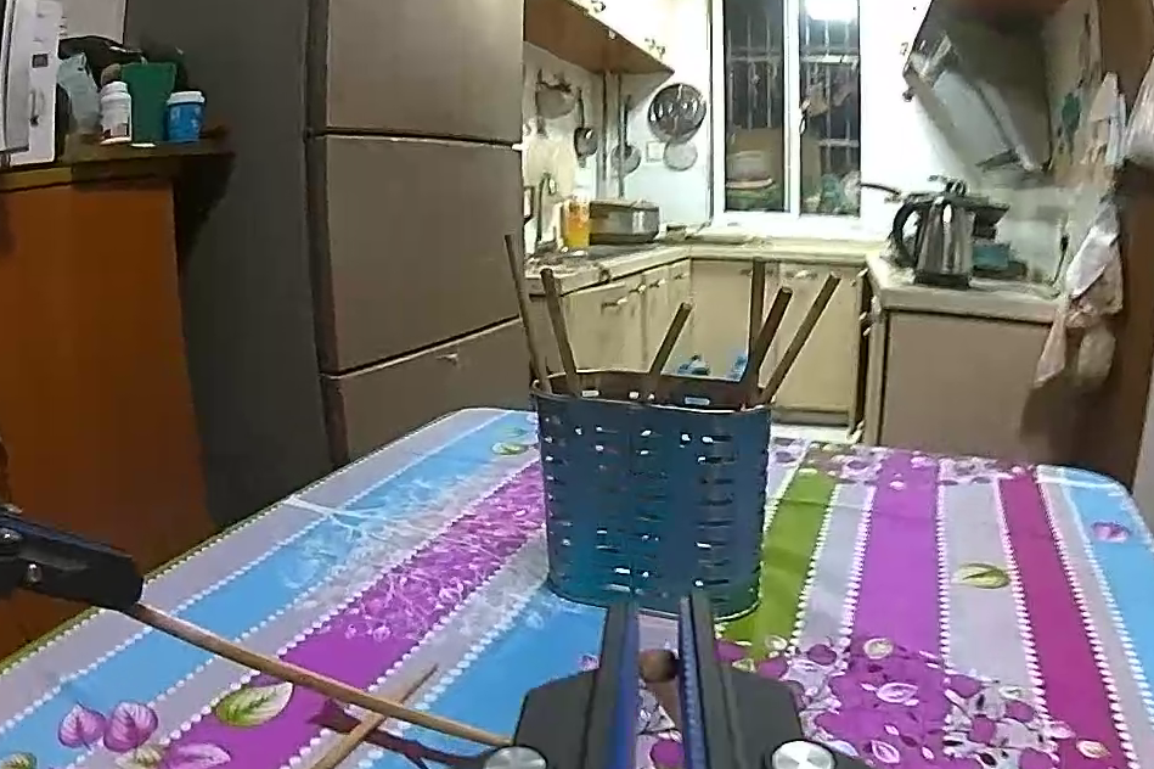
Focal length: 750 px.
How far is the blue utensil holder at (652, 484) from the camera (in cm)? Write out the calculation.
Real span ≈ 14.1 cm
Edge pixels: (543, 486), (763, 501)
Span in the image = √((763 - 543)² + (501 - 486)²) = 221 px
Distance from the camera = focal length × real span / span in the image = 750 × 14.1 / 221 = 47.9 cm
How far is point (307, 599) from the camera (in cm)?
49.1
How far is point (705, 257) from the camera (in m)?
3.270
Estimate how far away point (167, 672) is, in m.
0.389
